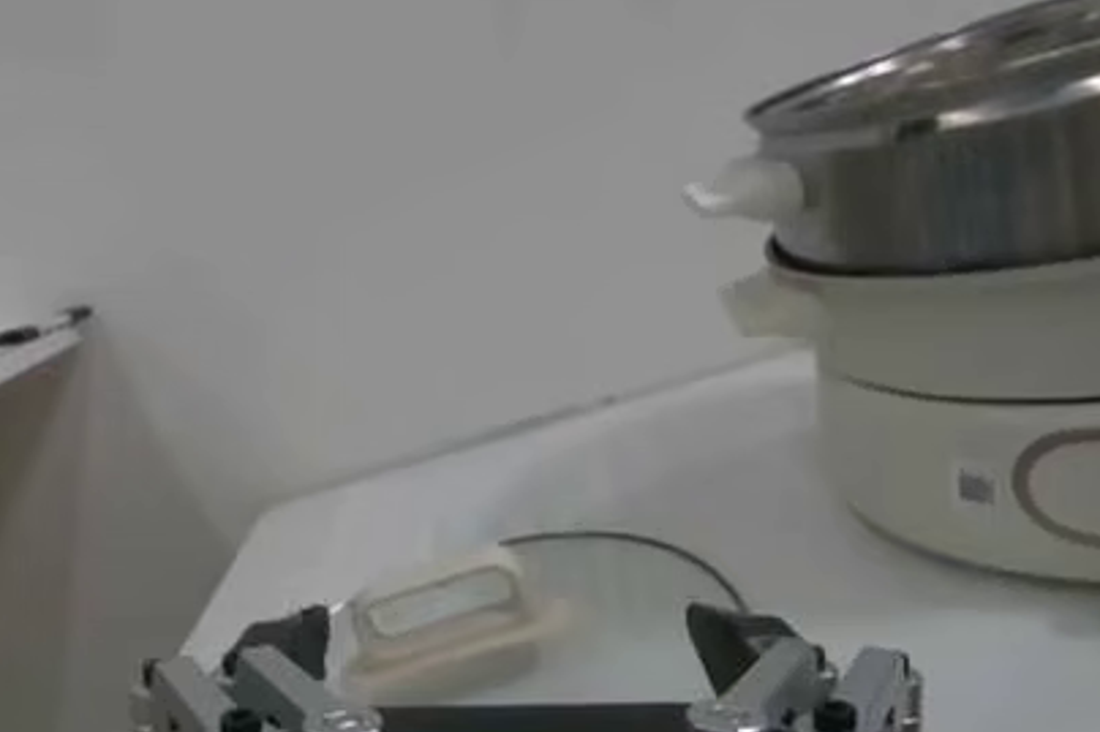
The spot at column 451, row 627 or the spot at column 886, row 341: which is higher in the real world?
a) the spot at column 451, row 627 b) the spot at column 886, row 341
b)
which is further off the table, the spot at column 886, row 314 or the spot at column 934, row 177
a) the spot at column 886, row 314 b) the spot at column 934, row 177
b)
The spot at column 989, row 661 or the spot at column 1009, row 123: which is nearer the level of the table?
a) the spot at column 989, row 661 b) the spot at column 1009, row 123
a)
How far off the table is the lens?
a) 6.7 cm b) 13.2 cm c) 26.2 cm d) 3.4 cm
c)
